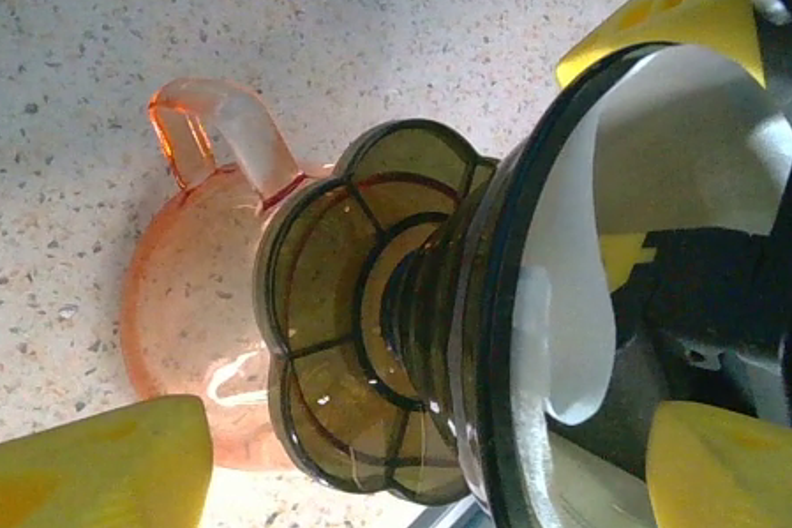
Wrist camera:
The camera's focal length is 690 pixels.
Question: To drag the filter near (568, 292) away from the dripper near (366, 309), should I pull it leftward in the picture?
Answer: no

Question: Suppose the dripper near (366, 309) got nudged directly away from the filter near (568, 292). Would it move to the left or right in the image?
Answer: left

Question: Judging sizes from this photo as if everything were the same distance away, would you underestimate or overestimate the size of the mug near (182, 309) relative to the filter near (568, 292)?
Answer: underestimate

